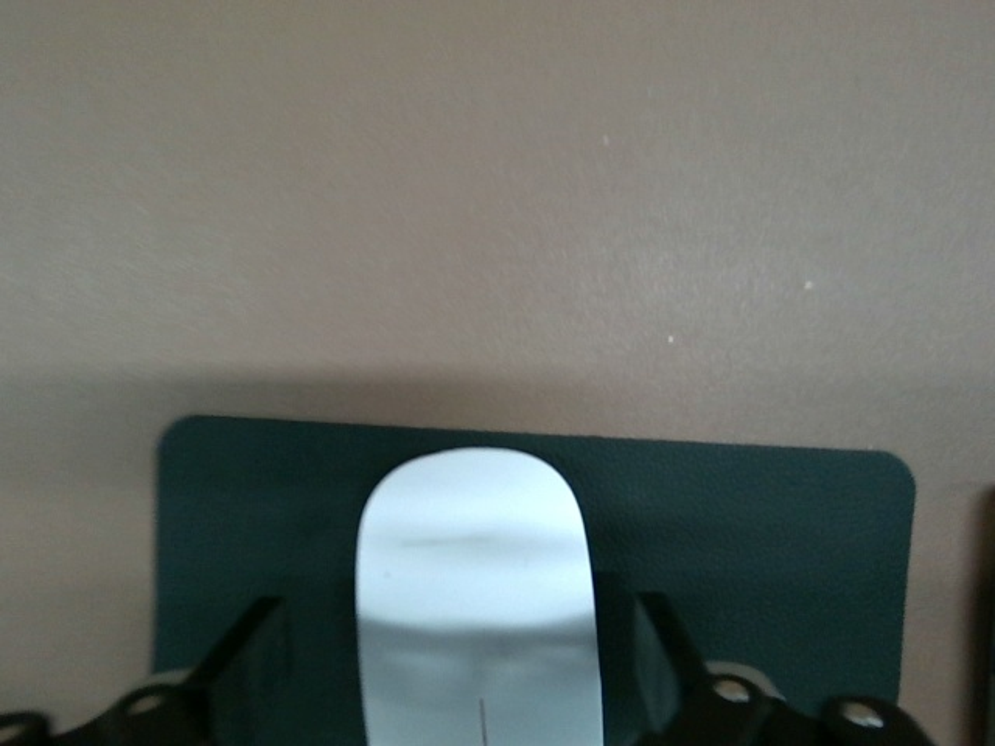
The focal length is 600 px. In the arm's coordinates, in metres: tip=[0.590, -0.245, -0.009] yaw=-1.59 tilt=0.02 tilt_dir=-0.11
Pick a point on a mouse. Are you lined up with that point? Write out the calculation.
Mouse: at (474, 599)
Where the gripper would land: (464, 607)
Error right in the image: about 0.004 m
Error up in the image: about 0.007 m
Image right, in the arm's axes = (cos(yaw), sin(yaw)) = (cos(-1.59), sin(-1.59)) = (-0.019, -1.000)
Image up, in the arm's axes = (-sin(yaw), cos(yaw)) = (1.000, -0.019)
Move = error right * image right + error up * image up = 0.004 * (-0.019, -1.000) + 0.007 * (1.000, -0.019) = (0.007, -0.004) m
Goal = tip + move = (0.590, -0.245) + (0.007, -0.004) = (0.597, -0.249) m
Length of the move = sqrt(0.007^2 + (-0.004)^2) = 0.008 m
Lined up (within 0.02 m)? 0.008 < 0.02, so yes
